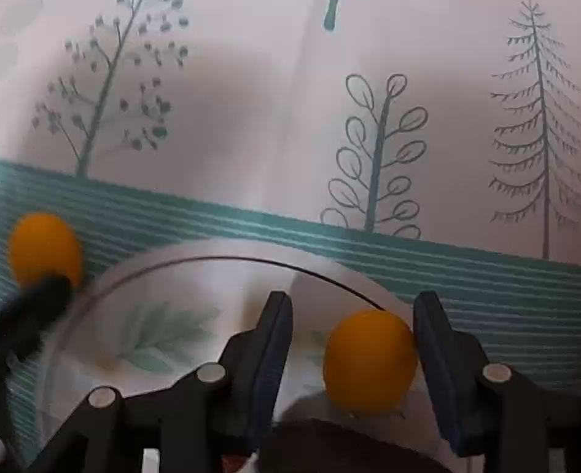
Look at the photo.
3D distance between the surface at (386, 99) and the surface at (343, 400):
119mm
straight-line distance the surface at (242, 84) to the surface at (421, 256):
102mm
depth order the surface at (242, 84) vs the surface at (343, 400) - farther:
the surface at (242, 84)
